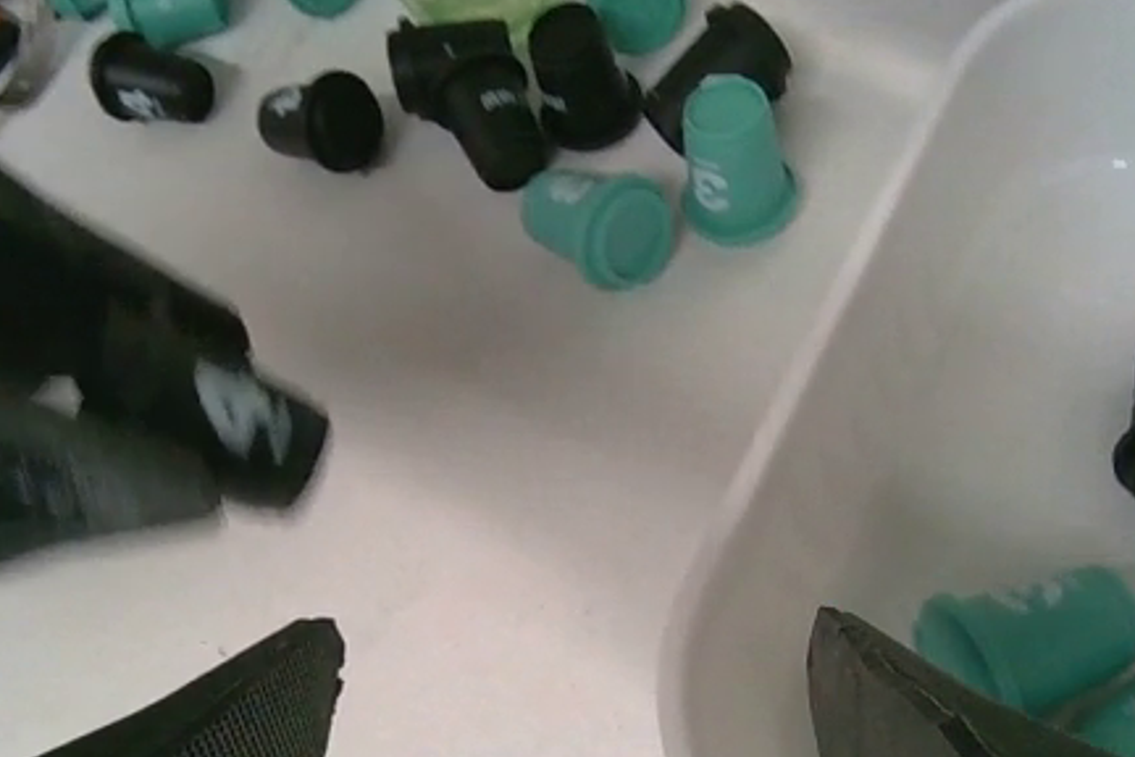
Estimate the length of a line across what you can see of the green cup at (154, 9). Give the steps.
Physical size ≈ 4.8 cm
Endpoints: (111, 9), (227, 9)
Size in pixels = 227 − 111 = 116 px
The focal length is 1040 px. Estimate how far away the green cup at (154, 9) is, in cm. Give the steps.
Distance from the camera = focal length × physical size ÷ size in pixels = 1040 × 4.8 ÷ 116 = 43.0 cm
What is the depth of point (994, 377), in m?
0.280
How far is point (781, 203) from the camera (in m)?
0.317
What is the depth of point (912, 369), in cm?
28.3
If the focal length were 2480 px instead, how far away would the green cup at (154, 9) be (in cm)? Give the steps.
Distance from the camera = focal length × physical size ÷ size in pixels = 2480 × 4.8 ÷ 116 = 102.6 cm
